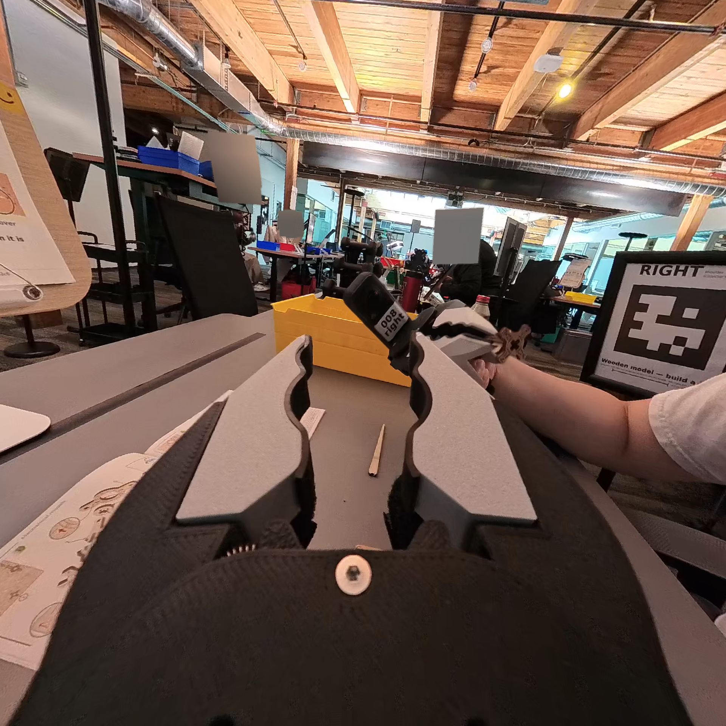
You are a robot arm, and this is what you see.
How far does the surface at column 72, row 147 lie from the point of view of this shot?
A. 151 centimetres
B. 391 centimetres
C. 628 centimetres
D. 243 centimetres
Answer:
B
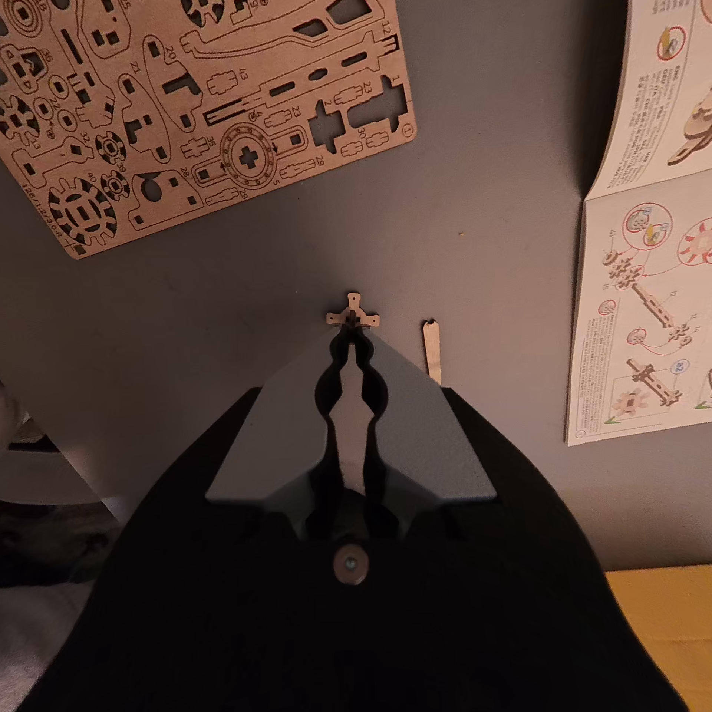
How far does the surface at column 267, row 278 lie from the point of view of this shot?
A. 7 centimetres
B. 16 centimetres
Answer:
B
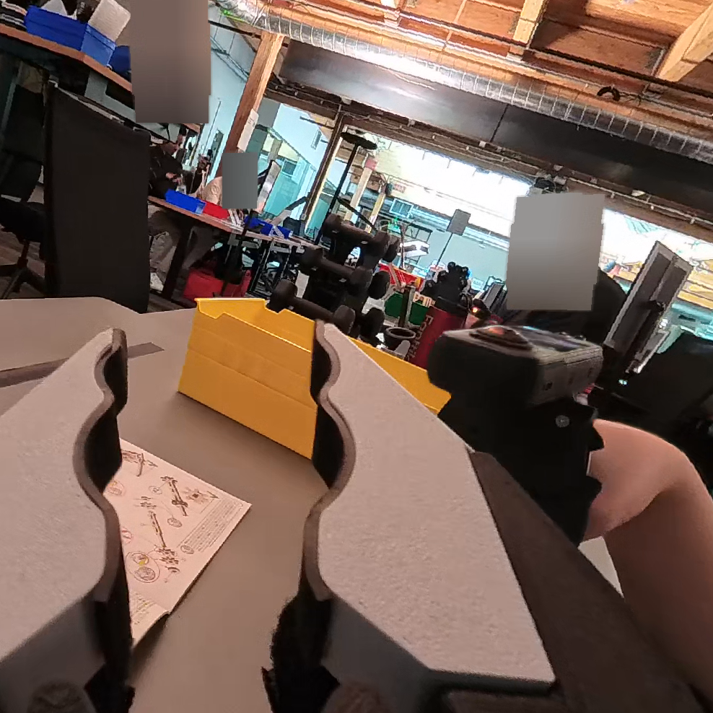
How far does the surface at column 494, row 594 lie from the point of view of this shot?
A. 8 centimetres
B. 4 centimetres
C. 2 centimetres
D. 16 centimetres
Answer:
A
